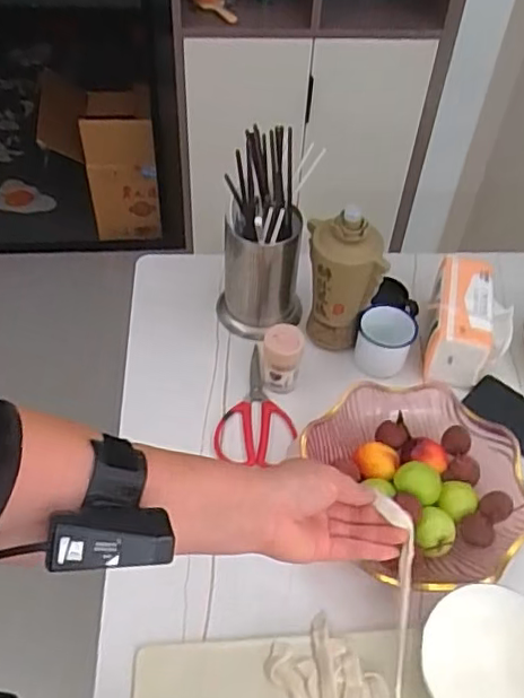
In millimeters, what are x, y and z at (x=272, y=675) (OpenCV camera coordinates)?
(10, 302, 620)

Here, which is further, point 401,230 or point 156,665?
point 401,230

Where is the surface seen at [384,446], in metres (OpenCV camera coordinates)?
(0.134, 0.106, 0.722)

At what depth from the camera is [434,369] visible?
2.713ft

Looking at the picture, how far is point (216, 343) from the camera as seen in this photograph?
934 mm

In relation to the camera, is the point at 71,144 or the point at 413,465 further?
the point at 71,144

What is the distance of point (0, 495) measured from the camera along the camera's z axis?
391 mm

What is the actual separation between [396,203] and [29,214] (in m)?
1.014

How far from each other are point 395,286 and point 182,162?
104.9 cm

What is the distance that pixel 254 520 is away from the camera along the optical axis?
46.7 centimetres

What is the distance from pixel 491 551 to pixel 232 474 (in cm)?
35.2

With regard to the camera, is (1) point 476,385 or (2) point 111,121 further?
(2) point 111,121

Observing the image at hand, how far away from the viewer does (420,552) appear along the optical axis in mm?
670

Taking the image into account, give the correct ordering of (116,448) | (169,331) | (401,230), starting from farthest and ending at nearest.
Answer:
(401,230) > (169,331) > (116,448)

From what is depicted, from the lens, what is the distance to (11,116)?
205.0 centimetres

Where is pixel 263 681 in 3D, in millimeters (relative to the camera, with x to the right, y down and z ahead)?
(2, 305, 615)

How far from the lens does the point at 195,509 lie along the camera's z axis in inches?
17.61

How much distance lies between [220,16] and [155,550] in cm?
108.1

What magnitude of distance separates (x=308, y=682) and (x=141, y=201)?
1334 mm

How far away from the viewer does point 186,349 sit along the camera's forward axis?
0.955 m

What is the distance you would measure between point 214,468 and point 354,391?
1.044 ft

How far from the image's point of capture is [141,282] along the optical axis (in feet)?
3.111

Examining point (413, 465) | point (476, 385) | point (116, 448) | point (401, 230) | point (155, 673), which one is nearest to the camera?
point (116, 448)
